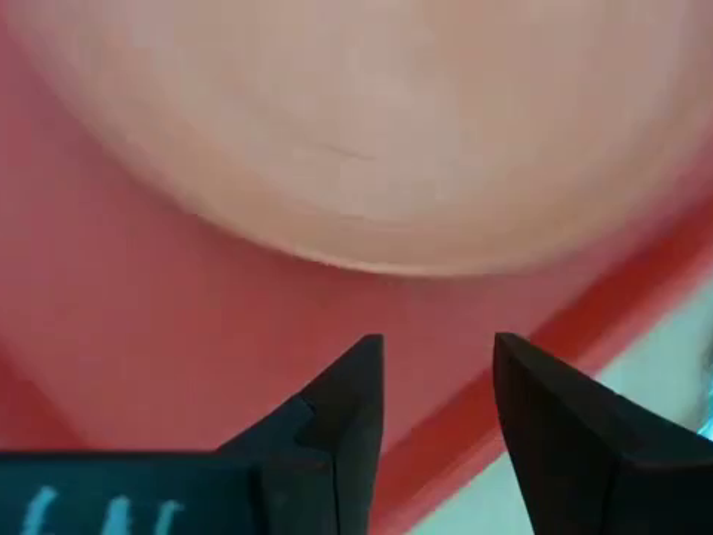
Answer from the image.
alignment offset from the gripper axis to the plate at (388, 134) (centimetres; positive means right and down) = -1.1, -4.0
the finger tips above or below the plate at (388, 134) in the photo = below
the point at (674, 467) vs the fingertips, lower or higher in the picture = lower
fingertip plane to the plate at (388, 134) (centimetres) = 8.9
